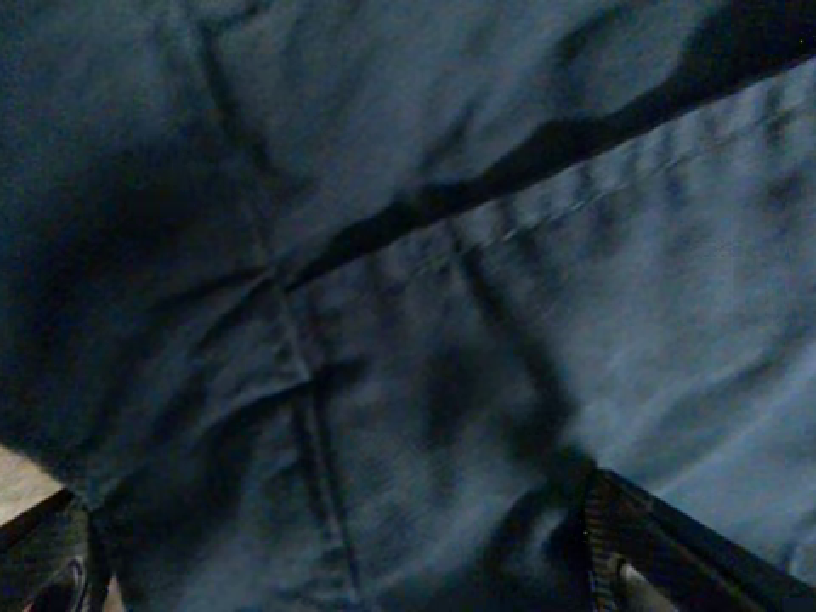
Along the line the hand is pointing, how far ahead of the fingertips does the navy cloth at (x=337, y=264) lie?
0.014m
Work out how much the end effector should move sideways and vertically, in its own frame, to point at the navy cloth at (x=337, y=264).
0.002m left and 0.039m up
